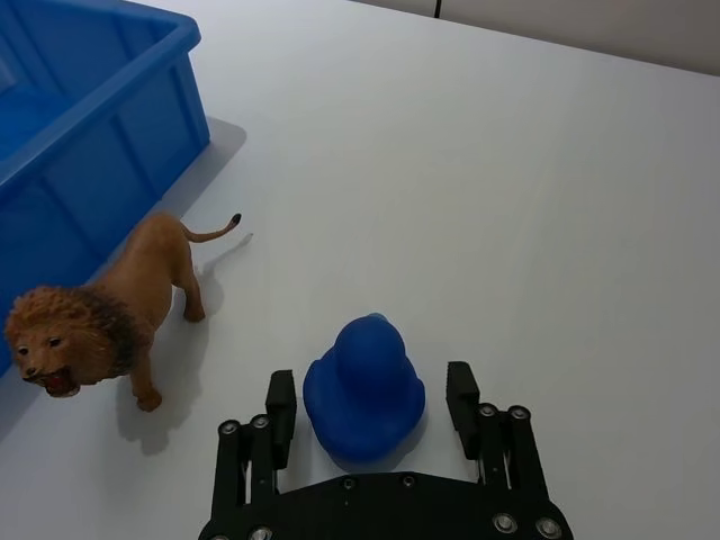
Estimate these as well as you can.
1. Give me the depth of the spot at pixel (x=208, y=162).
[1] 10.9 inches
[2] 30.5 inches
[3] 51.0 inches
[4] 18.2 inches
[1]
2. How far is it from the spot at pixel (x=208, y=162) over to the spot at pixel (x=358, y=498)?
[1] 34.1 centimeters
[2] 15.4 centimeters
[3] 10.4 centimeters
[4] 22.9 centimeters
[4]
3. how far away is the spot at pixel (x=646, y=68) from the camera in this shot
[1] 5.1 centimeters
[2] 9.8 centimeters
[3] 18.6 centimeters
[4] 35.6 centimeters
[4]
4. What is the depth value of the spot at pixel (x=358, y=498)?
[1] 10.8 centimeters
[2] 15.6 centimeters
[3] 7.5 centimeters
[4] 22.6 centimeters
[1]
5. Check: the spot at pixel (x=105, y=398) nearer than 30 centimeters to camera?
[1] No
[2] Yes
[2]
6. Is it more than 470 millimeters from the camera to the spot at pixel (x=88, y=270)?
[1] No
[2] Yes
[1]
